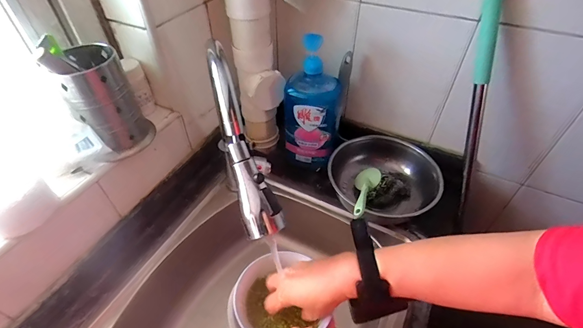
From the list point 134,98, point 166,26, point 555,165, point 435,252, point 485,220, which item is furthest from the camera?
point 485,220

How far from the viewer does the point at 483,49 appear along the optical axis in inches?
22.59

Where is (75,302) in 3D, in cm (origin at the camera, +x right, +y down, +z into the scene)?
(-36.3, 23.3, 52.2)

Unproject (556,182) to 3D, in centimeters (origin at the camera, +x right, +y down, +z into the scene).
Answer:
(54.6, 3.8, 66.5)

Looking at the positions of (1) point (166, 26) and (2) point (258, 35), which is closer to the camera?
(1) point (166, 26)

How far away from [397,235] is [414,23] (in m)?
0.399

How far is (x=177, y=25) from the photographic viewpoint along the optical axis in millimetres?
545

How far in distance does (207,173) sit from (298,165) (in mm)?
205

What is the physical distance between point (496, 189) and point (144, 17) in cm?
77.7

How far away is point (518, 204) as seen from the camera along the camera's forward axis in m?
0.711

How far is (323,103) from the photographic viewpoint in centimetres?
62.4

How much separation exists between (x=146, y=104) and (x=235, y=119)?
11.56 inches

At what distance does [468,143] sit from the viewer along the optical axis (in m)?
0.624

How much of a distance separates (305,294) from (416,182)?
39.4 cm

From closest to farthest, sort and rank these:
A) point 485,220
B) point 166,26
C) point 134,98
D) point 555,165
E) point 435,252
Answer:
point 435,252 → point 166,26 → point 134,98 → point 555,165 → point 485,220

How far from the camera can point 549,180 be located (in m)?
0.669

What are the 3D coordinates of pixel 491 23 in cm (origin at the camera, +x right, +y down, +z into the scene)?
(33.0, -23.2, 53.3)

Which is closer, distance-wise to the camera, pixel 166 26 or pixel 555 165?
pixel 166 26

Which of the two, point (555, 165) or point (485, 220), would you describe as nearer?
point (555, 165)

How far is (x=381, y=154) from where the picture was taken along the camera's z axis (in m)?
0.702

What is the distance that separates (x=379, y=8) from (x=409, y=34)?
0.245 ft

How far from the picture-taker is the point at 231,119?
0.387 metres

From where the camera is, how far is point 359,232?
40.6 cm
